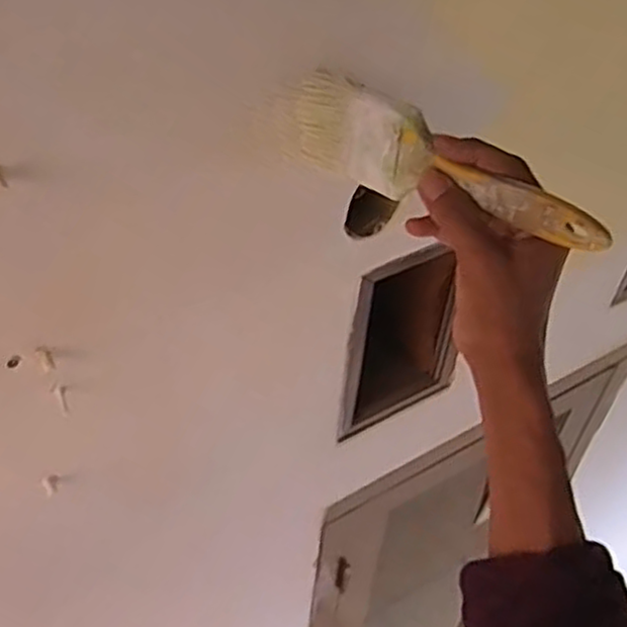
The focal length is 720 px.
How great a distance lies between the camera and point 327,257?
581 millimetres

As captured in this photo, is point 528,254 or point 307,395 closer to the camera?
point 528,254

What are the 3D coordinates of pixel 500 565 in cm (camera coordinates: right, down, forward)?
(9.8, 13.3, 39.4)

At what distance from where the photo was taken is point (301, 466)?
78.6 centimetres

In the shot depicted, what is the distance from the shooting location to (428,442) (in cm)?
91.9

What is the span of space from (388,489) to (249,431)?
33.7 centimetres

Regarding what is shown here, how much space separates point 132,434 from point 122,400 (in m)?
0.049

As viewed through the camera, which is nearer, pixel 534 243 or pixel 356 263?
pixel 534 243

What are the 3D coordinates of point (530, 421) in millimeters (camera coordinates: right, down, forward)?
(118, 58, 402)

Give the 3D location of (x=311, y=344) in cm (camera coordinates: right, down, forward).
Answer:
(-0.1, 2.7, 65.4)

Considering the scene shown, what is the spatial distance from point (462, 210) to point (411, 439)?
0.523m

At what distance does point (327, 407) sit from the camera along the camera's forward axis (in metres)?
0.732

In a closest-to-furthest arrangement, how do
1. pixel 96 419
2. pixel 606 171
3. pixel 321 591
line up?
pixel 96 419, pixel 606 171, pixel 321 591

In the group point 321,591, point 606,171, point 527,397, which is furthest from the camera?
point 321,591

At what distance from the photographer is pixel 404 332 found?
800mm

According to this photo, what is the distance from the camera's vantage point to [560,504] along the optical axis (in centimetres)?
38.4

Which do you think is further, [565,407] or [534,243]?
[565,407]

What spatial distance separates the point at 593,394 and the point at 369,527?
0.418 meters

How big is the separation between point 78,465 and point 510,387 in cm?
34.8

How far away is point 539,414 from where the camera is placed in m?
0.400

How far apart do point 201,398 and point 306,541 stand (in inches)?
15.48

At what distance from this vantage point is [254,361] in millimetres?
629

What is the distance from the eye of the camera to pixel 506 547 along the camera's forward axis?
1.295ft
